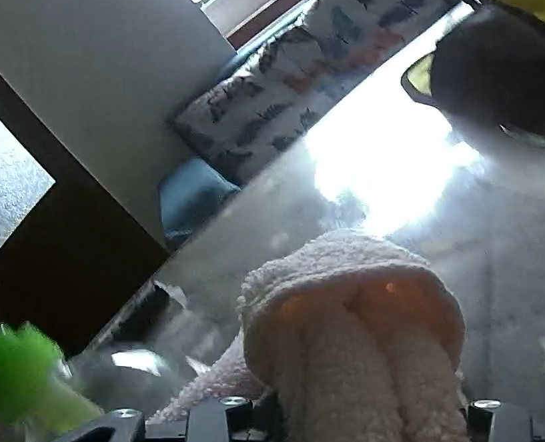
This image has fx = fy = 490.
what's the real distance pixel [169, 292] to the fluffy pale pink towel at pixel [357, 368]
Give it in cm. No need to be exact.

41 cm

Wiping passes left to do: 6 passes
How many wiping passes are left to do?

There are 6 passes left to do.

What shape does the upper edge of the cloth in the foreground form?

A rounded, arched fold

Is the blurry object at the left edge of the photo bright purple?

No, the blurry object at the left edge is bright green.

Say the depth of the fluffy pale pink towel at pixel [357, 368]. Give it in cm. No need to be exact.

10 cm

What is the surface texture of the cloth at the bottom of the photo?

The cloth has a fluffy, looped texture similar to terry fabric.

